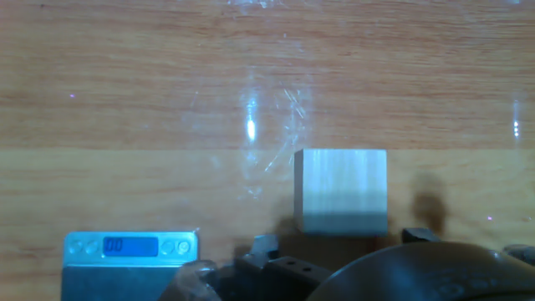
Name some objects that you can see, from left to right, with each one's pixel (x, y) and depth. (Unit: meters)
1. digital pocket scale: [114, 266]; 0.300 m
2. silver metal block: [338, 191]; 0.263 m

